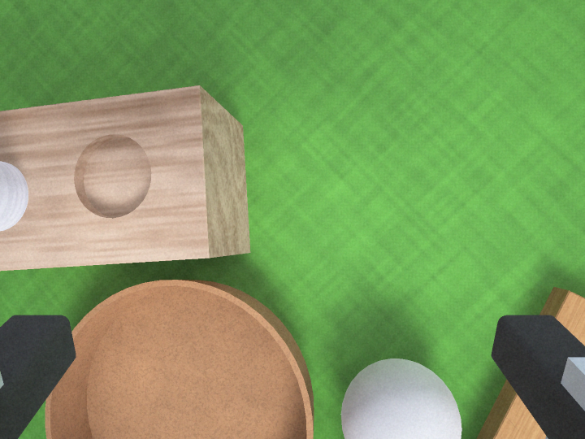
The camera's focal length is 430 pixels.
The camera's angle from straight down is 10 deg.
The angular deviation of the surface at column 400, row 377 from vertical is 30 deg.
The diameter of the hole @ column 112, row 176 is 3.4 cm.
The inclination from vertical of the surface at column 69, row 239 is 90 deg.
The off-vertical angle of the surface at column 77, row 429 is 6 deg.
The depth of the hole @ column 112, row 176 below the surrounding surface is 0.6 cm.
